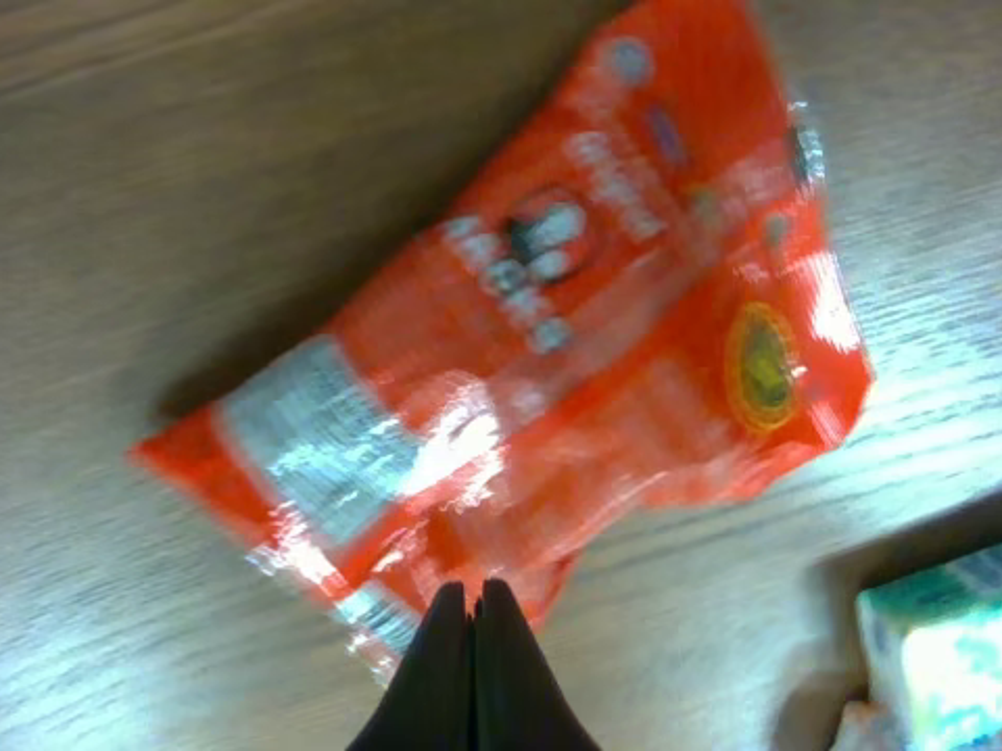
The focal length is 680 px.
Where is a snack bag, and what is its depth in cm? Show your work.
Pixel: (591, 361)
Endpoints: (436, 226), (686, 503)
Size in pixels = sqrt((686 - 436)^2 + (503 - 226)^2) = 373 px
Actual size ≈ 8.4 cm
Depth = focal length * actual size / size in pixels = 680 * 8.4 / 373 = 15.3 cm
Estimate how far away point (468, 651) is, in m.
0.073
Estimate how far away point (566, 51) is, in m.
0.148
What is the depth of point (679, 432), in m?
0.149
